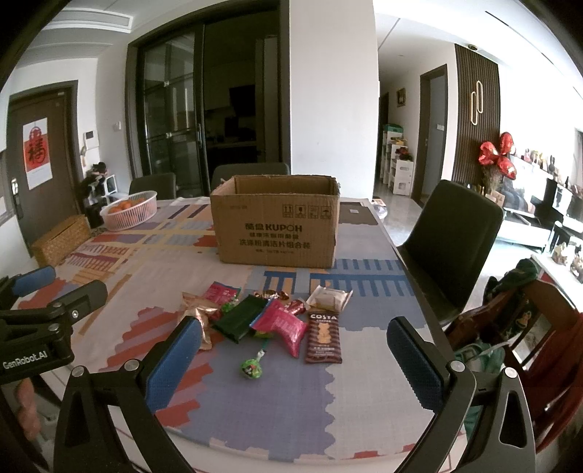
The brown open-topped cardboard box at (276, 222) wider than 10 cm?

Yes

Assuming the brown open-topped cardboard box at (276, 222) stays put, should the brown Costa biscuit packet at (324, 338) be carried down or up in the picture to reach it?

Up

